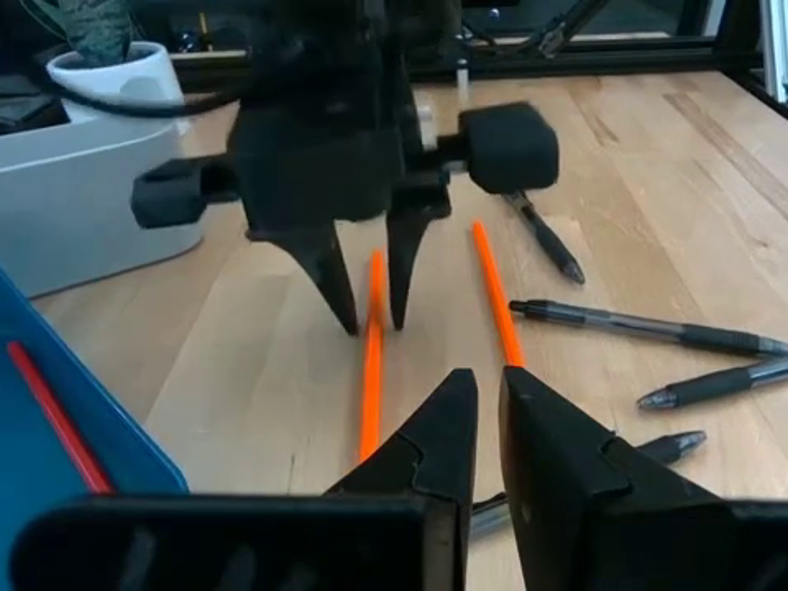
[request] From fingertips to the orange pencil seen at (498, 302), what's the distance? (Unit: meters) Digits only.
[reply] 0.185
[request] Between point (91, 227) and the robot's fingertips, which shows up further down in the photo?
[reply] the robot's fingertips
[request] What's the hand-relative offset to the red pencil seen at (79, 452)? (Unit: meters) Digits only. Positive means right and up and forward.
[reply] -0.162, -0.080, 0.089
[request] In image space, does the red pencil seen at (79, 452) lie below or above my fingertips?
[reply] below
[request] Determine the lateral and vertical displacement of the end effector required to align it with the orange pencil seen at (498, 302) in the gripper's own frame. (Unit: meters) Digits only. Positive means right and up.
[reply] 0.021, -0.045
